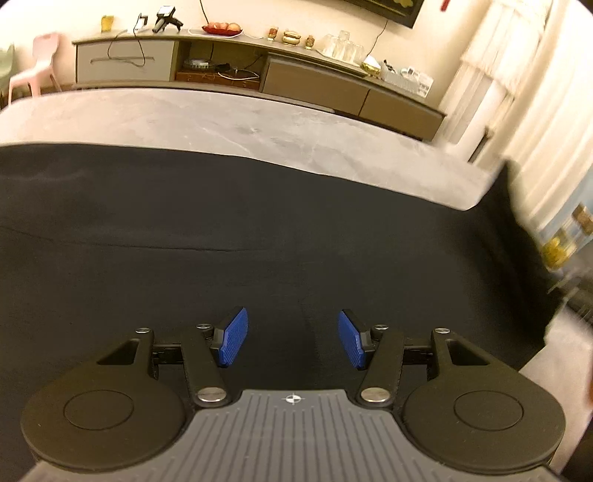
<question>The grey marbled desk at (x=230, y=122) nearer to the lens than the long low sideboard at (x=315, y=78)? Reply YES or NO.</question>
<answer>YES</answer>
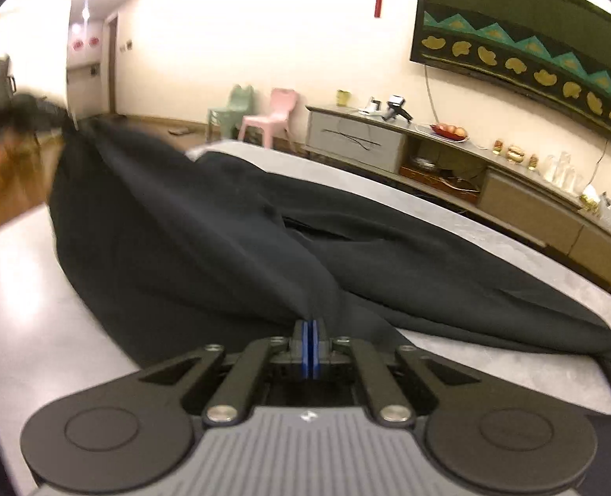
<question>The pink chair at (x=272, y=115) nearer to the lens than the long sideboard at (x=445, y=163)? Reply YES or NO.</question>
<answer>NO</answer>
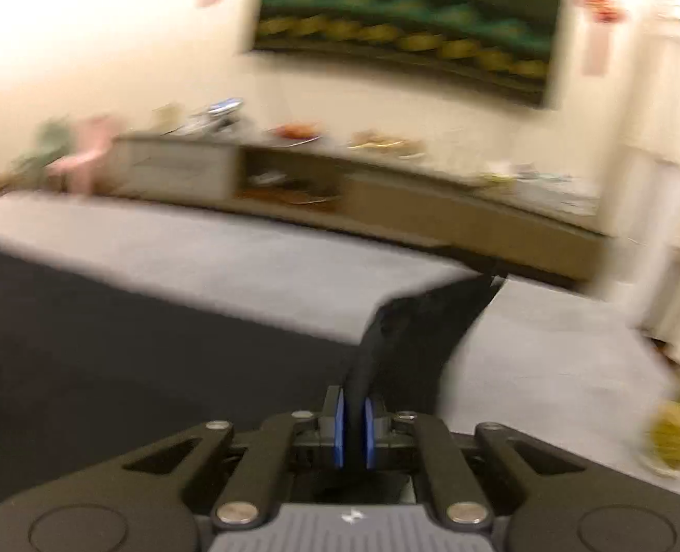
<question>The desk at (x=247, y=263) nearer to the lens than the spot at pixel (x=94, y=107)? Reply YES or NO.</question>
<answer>YES</answer>
